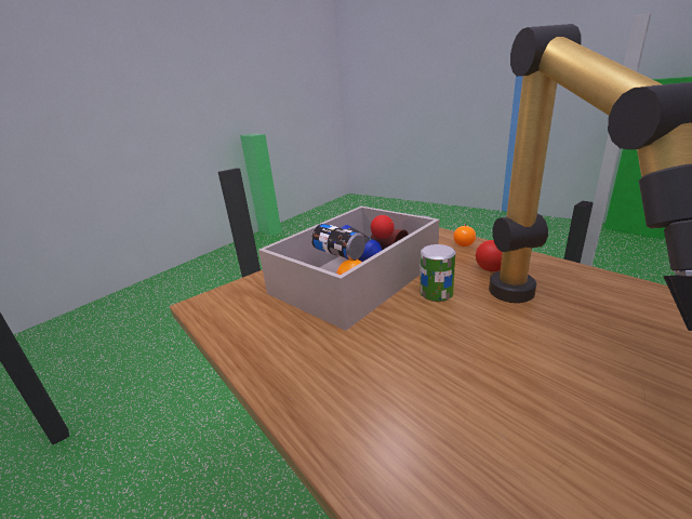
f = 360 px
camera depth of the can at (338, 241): 81.0 cm.
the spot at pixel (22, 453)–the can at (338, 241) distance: 183.6 cm.
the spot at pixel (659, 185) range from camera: 41.7 cm.
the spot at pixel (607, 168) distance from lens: 199.5 cm.
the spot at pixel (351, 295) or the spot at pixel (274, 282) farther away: The spot at pixel (274, 282).
